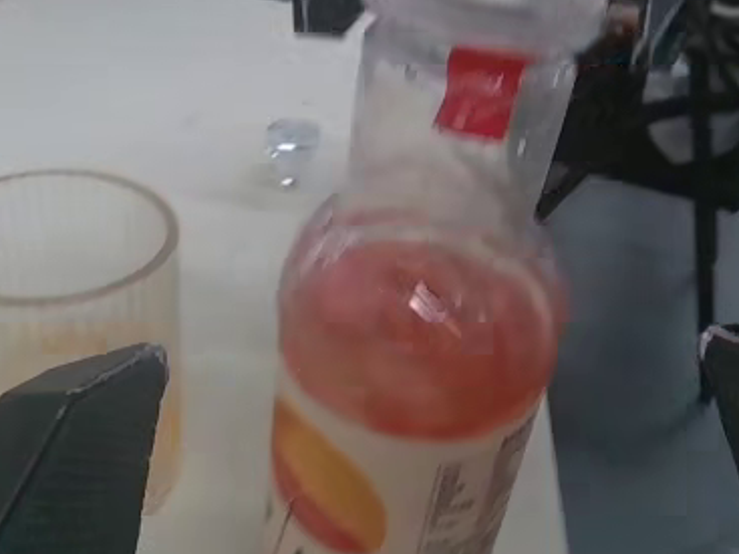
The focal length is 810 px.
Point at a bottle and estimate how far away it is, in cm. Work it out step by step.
Pixel: (419, 285)
Edges: (284, 270), (563, 311)
Size in pixels = √((563 − 284)² + (311 − 270)²) = 282 px
Physical size ≈ 6.0 cm
Depth = focal length × physical size / size in pixels = 810 × 6.0 / 282 = 17.2 cm
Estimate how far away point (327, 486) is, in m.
0.177
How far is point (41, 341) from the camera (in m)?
0.200
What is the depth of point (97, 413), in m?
0.079
